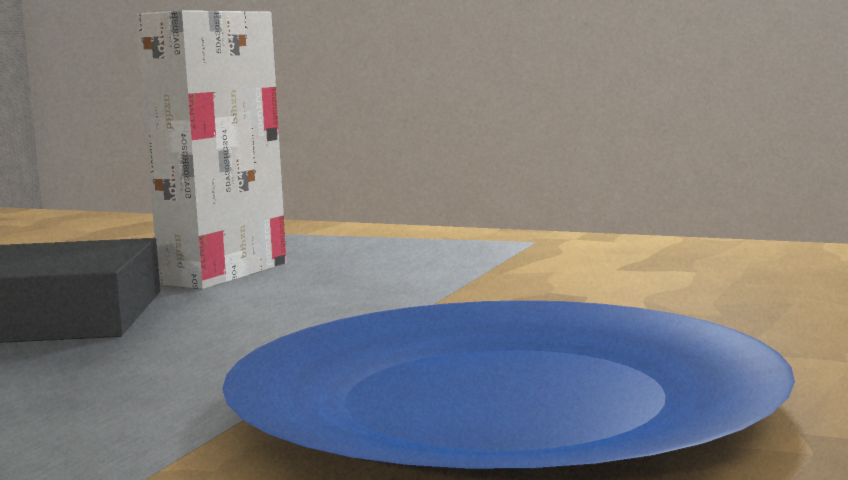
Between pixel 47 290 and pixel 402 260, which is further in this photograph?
pixel 402 260

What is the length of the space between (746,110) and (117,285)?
327.9 cm

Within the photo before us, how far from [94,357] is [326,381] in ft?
0.502

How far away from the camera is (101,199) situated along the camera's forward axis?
470.0 centimetres

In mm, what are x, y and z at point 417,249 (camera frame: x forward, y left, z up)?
(844, 5, -7)

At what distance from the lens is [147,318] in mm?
654

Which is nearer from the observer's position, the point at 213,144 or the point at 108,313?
the point at 108,313

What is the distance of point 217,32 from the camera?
727mm

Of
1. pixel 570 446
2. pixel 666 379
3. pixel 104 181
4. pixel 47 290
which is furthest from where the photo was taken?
pixel 104 181

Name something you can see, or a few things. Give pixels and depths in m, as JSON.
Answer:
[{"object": "plate", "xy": [508, 384], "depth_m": 0.487}]

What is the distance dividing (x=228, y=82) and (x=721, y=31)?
3.121 metres

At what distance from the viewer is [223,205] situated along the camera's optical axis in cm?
74.1

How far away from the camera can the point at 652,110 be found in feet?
12.243

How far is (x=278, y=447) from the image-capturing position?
43.2cm

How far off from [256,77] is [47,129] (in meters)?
4.275

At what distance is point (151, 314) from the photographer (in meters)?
0.664

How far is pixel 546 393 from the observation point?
47.2 cm

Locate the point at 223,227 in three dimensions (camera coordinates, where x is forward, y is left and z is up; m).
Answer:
(0.742, 0.135, 0.008)
